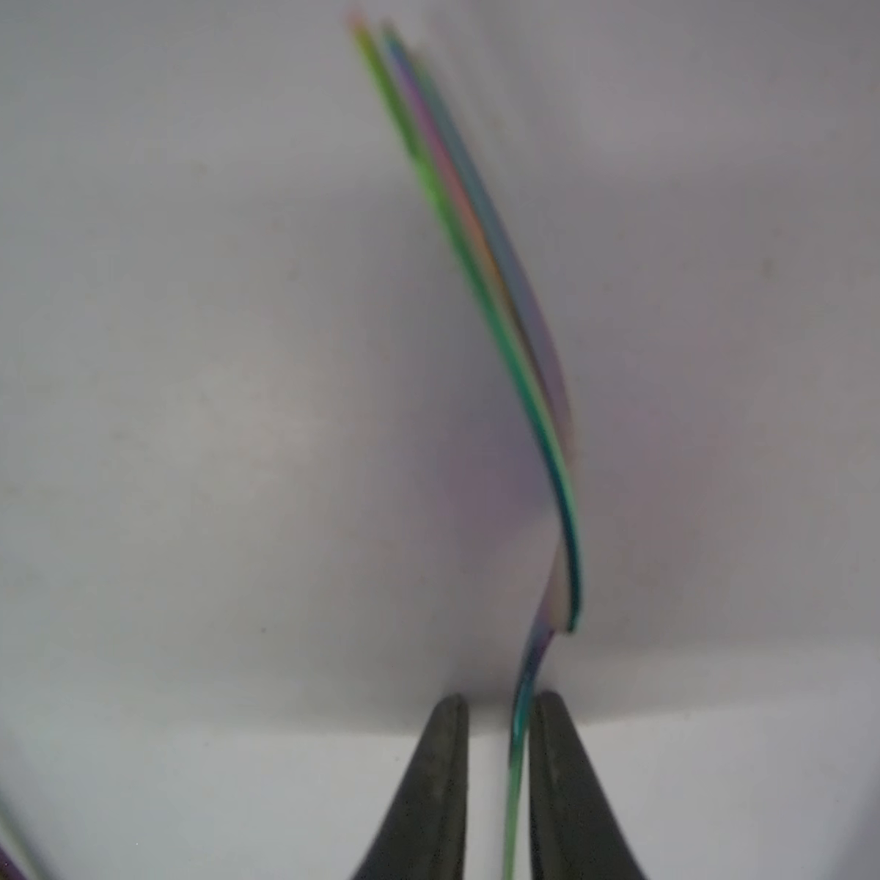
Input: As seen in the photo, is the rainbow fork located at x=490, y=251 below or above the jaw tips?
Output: Above
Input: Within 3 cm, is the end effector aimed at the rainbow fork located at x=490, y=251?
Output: Nope
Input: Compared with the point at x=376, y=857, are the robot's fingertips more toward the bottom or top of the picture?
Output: Top
